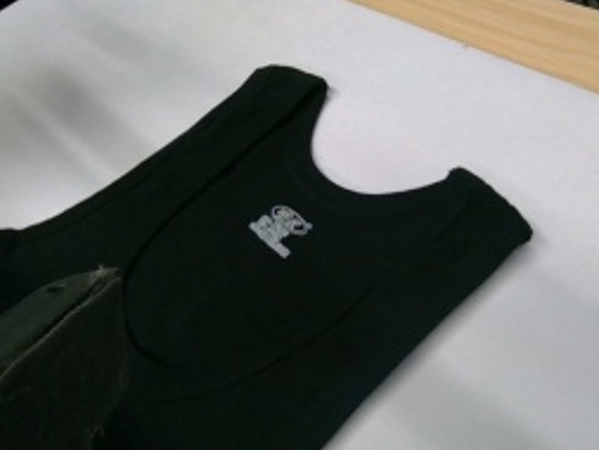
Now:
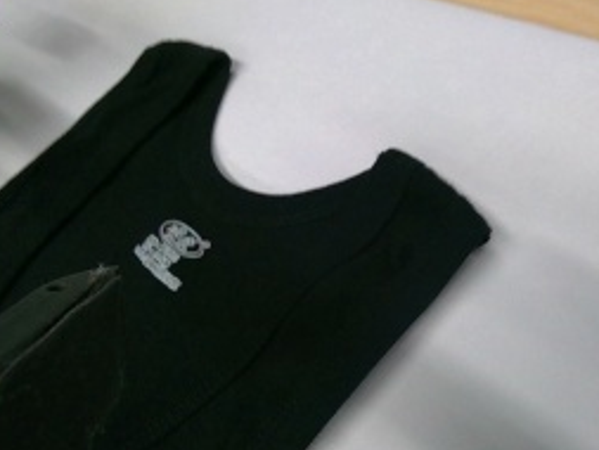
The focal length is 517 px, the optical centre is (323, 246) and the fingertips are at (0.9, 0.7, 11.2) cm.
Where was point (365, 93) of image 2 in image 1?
[437, 123]
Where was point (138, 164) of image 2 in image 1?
[251, 160]
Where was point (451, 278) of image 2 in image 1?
[499, 265]
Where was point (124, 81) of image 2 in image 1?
[237, 94]
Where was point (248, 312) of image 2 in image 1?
[344, 277]
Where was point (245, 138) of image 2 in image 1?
[339, 148]
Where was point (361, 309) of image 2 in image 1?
[431, 281]
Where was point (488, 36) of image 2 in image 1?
[536, 89]
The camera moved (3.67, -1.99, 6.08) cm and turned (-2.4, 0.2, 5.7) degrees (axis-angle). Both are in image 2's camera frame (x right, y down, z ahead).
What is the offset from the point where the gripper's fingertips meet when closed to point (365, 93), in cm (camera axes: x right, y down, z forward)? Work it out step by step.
In image 1: (437, 123)
Lens distortion: small
Corrected for the turn = (437, 123) rotated by (2.4, -0.2, -5.7) degrees = (422, 89)
Parallax in x = 422 − 365 = 57 px
Pixels from centre = 422 − 323 = 99 px
Depth = (focal length × move right − pixels from centre × move ahead) / parallax = (517 × 3.67 − 99 × 6.08) / 57 = (1897.39 − 601.92) / 57 = 1295.47 / 57 = 22.7 cm
Right of the camera = (x − centre x) × depth / focal length = (365 − 323) × 22.7 / 517 = 1.8 cm
Down from the camera = (y − centre y) × depth / focal length = (93 − 246) × 22.7 / 517 = -6.7 cm
Offset = (right, down, depth) − fingertips = (1.8, -6.7, 22.7) − (0.9, 0.7, 11.2) = (0.9, -7.4, 11.5) cm
Between the fingers? no
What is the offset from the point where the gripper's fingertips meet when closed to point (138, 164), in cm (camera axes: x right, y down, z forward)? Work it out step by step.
In image 1: (251, 160)
Lens distortion: small
Corrected for the turn = (251, 160) rotated by (2.4, -0.2, -5.7) degrees = (239, 145)
Parallax in x = 239 − 138 = 101 px
Pixels from centre = 239 − 323 = -84 px
Depth = (focal length × move right − pixels from centre × move ahead) / parallax = (517 × 3.67 − (-84) × 6.08) / 101 = (1897.39 − (-510.72)) / 101 = 2408.11 / 101 = 23.8 cm
Right of the camera = (x − centre x) × depth / focal length = (138 − 323) × 23.8 / 517 = -8.5 cm
Down from the camera = (y − centre y) × depth / focal length = (164 − 246) × 23.8 / 517 = -3.8 cm
Offset = (right, down, depth) − fingertips = (-8.5, -3.8, 23.8) − (0.9, 0.7, 11.2) = (-9.4, -4.5, 12.6) cm
Between the fingers? no
